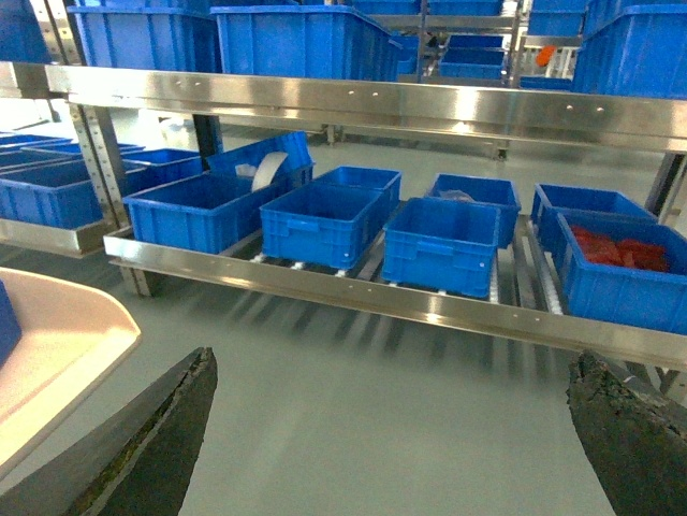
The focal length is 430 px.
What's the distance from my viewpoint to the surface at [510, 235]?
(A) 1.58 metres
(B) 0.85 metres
(A)
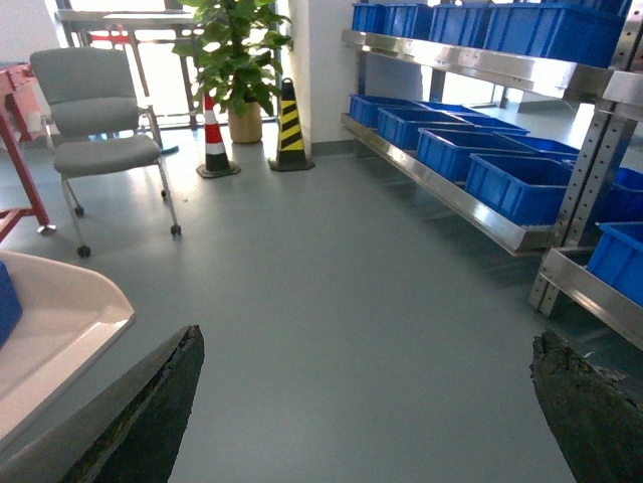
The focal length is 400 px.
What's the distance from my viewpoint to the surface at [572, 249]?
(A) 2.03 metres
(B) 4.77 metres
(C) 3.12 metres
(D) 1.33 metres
(D)
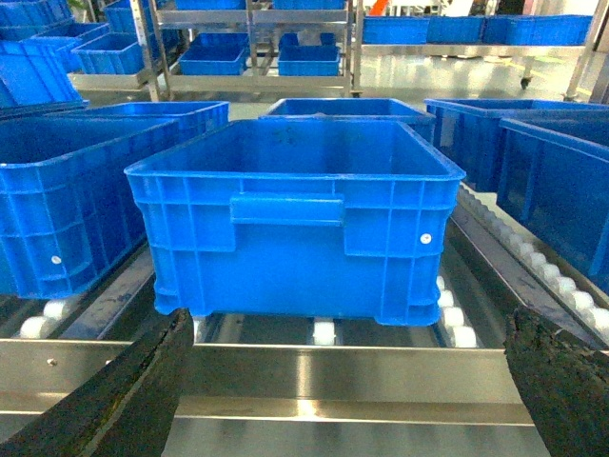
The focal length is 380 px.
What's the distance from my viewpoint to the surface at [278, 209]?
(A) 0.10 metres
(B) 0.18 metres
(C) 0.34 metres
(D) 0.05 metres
(C)
